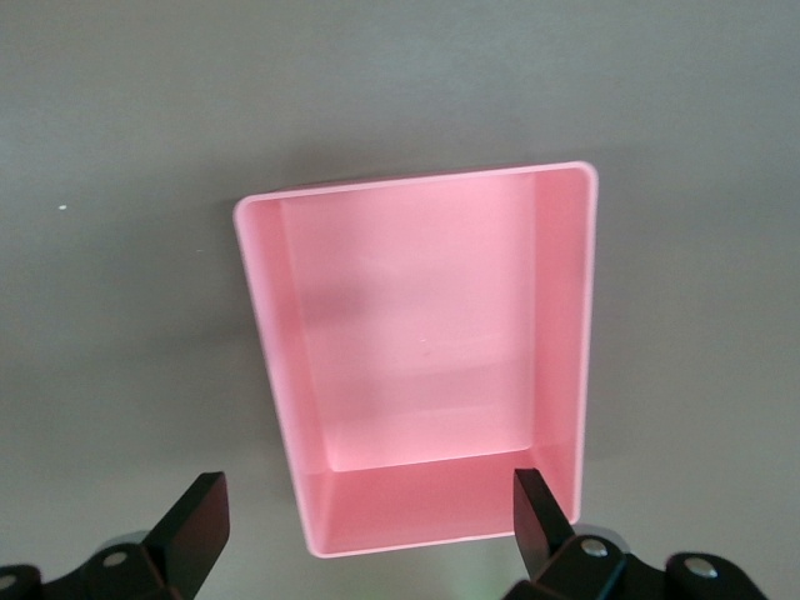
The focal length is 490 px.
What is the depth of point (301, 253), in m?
0.43
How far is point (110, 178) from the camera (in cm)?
39.3
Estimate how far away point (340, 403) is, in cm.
48.4
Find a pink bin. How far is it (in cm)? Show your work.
Location: (426, 363)
Opposite edges: (412, 179), (456, 541)
Size in pixels = sqrt((456 - 412)^2 + (541 - 179)^2) = 365 px
Actual size ≈ 32.0 cm
Distance = focal length * actual size / size in pixels = 490 * 32.0 / 365 = 43.0 cm
